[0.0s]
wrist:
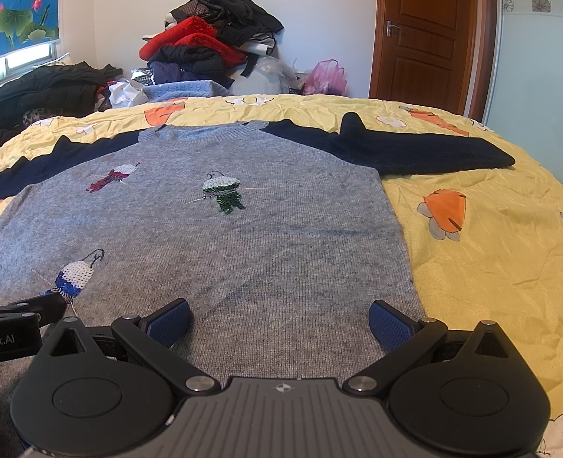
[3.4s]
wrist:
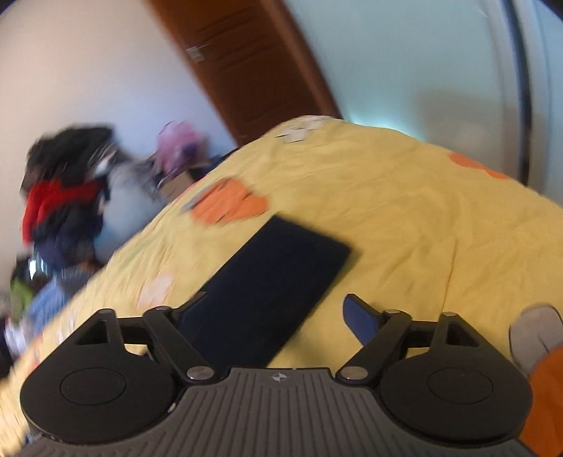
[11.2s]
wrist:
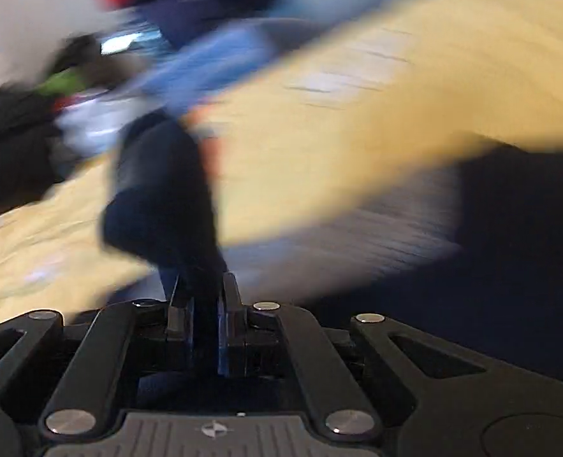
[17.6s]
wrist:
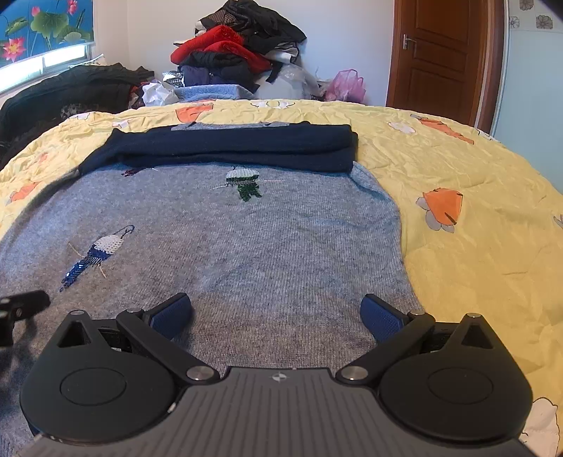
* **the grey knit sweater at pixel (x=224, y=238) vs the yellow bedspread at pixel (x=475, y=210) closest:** grey knit sweater
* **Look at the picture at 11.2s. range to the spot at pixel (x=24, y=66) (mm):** 2411
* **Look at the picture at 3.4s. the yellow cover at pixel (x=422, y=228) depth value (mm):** 183
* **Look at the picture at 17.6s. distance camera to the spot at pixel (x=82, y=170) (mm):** 298
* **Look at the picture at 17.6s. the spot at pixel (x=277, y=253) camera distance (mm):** 182
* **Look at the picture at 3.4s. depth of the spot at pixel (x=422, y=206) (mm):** 197
